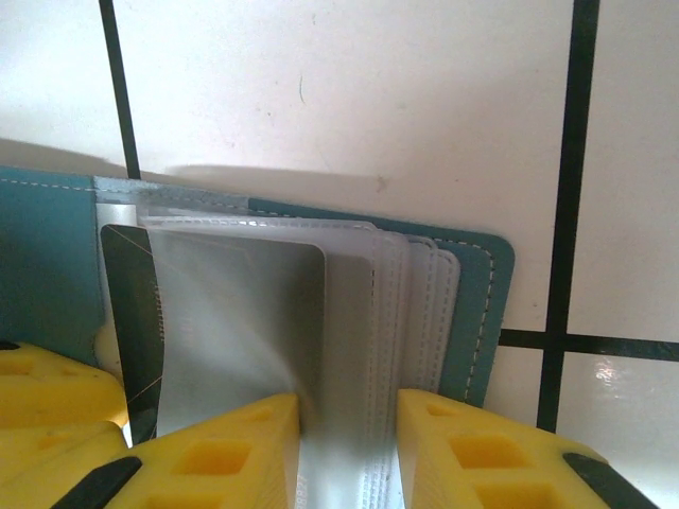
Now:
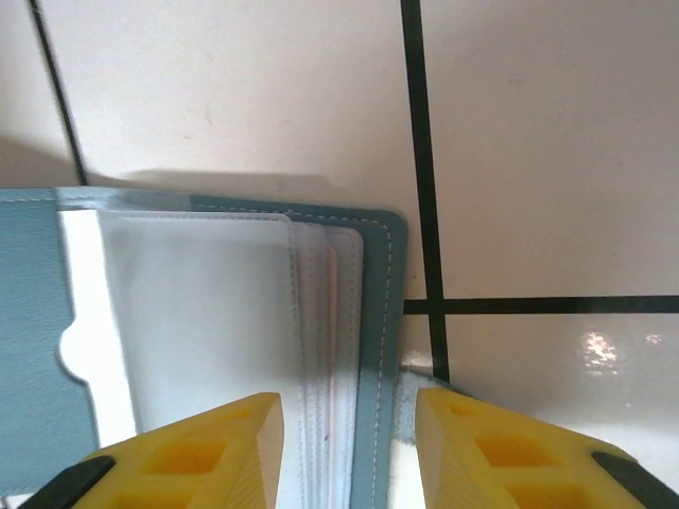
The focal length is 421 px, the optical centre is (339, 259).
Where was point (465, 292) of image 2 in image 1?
[596, 328]
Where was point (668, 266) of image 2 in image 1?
out of view
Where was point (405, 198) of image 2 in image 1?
[539, 212]
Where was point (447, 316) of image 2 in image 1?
[567, 354]
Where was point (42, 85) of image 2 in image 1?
[96, 36]
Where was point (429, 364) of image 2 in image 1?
[533, 406]
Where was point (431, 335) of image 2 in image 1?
[542, 373]
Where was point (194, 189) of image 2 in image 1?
[270, 176]
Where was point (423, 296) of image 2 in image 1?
[542, 328]
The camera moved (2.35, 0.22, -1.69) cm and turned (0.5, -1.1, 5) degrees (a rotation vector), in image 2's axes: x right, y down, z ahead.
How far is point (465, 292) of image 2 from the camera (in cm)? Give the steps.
Same point in image 1: (596, 328)
Lens distortion: small
Corrected for the turn = (596, 328) rotated by (-0.5, 1.1, -5) degrees = (613, 309)
Parallax in x = 613 - 465 = 148 px
Pixels from centre = 613 - 339 = 274 px
Depth = (focal length * move right - pixels from centre * move ahead) / parallax = (421 * 2.35 - 274 * (-1.69)) / 148 = (989.35 - (-463.06)) / 148 = 1452.41 / 148 = 9.8 cm
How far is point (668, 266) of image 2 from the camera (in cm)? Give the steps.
Same point in image 1: out of view, so can't triangulate
Depth by eye ≈ 8.3 cm
